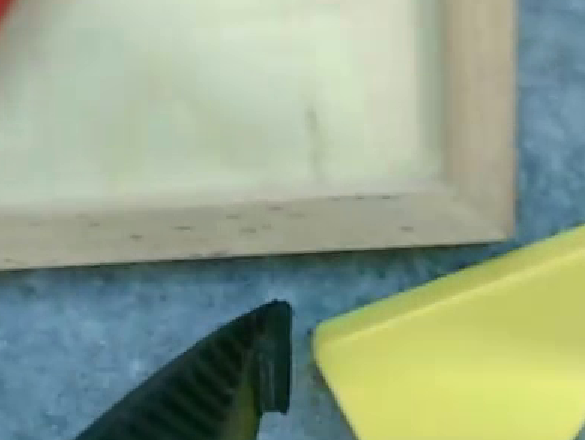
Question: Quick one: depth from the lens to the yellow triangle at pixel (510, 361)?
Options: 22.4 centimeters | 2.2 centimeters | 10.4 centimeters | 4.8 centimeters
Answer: 10.4 centimeters

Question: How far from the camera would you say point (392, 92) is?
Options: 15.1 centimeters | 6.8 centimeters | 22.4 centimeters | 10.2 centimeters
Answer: 10.2 centimeters

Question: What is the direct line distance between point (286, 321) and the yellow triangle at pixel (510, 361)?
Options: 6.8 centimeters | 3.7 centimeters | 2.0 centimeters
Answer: 3.7 centimeters

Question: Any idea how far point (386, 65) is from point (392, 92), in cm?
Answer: 0.4 centimeters.

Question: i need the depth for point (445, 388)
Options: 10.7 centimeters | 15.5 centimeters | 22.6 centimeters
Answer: 10.7 centimeters

